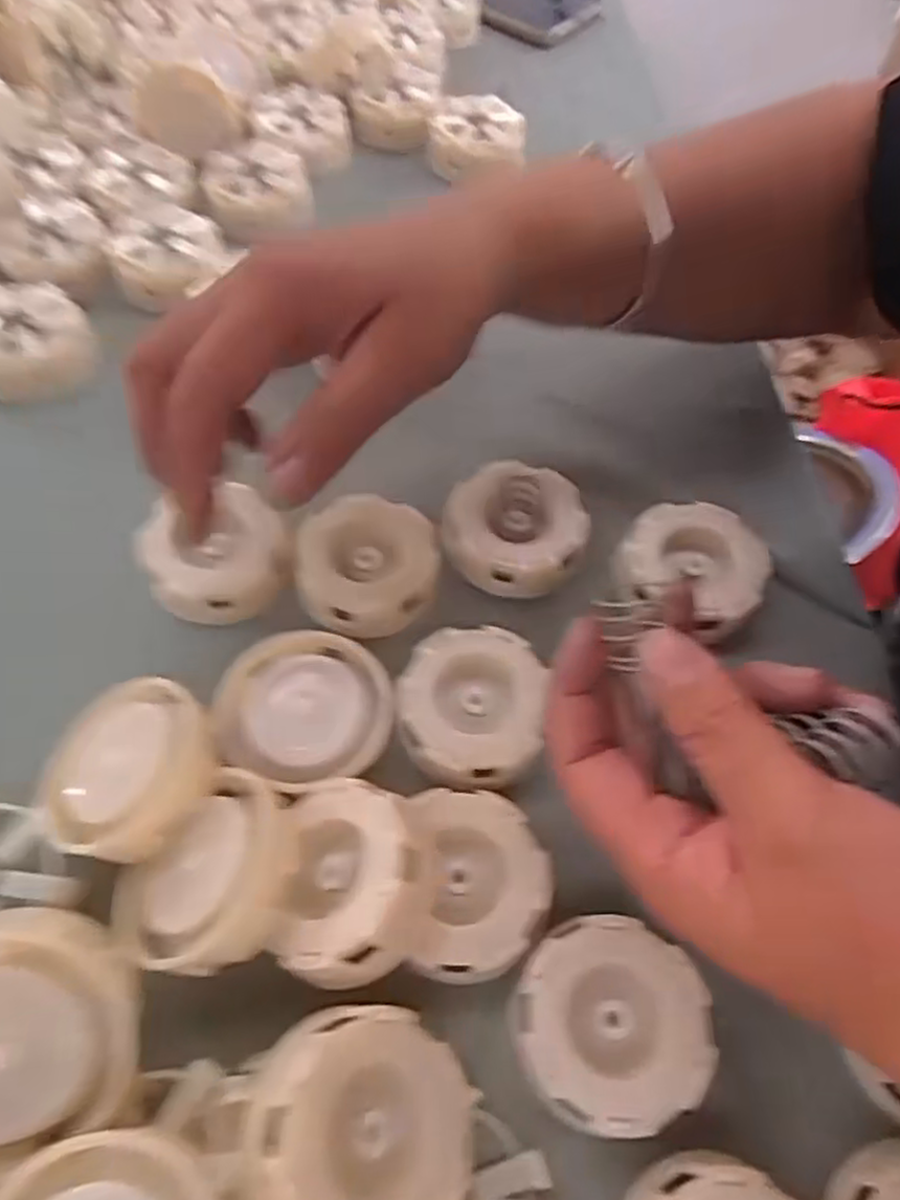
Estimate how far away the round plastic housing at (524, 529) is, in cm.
34.0
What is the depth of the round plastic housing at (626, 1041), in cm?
24.3
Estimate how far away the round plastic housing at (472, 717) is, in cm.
29.6
